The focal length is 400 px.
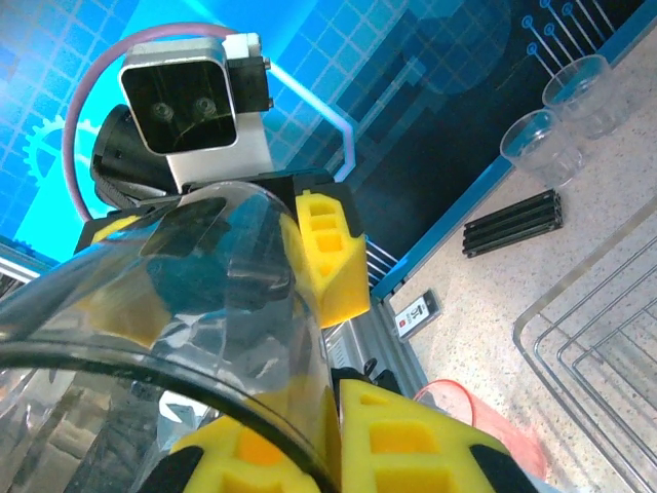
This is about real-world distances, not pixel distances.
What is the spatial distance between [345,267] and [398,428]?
0.266 ft

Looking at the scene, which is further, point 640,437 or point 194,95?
point 640,437

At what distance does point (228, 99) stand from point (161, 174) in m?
0.102

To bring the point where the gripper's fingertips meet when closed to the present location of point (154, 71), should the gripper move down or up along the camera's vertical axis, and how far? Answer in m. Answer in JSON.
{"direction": "up", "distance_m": 0.107}

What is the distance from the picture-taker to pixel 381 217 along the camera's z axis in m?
0.766

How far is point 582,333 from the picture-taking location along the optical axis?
45.1 centimetres

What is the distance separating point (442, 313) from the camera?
63.8 cm

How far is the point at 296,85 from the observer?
2.059 ft

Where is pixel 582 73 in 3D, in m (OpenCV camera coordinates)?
(0.357, -0.250, 0.561)

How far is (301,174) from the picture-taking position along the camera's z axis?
199 millimetres

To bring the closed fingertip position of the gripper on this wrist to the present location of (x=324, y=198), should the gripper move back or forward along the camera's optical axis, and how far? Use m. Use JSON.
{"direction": "forward", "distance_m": 0.091}

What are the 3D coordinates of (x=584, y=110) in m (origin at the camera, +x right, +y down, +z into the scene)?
(0.355, -0.196, 0.555)

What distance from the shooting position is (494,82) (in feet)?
2.213

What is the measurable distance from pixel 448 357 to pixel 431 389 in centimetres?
19.0

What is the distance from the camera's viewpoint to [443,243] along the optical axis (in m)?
0.732

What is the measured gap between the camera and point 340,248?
157 millimetres

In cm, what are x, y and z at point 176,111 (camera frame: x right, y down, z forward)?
(-6.8, -6.1, 17.6)

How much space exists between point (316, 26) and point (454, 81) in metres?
0.243

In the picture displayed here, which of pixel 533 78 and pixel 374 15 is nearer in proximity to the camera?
pixel 374 15

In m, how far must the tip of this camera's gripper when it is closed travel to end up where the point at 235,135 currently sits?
0.140

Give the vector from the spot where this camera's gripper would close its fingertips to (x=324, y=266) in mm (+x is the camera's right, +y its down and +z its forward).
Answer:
(-3, -29, 53)

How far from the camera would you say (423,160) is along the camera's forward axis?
723mm

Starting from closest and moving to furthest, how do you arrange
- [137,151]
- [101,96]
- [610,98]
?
1. [137,151]
2. [610,98]
3. [101,96]

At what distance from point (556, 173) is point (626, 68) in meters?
0.203

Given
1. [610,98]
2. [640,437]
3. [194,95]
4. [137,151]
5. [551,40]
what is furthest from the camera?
[551,40]

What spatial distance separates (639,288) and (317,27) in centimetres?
53.7

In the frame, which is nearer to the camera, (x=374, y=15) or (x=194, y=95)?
(x=194, y=95)
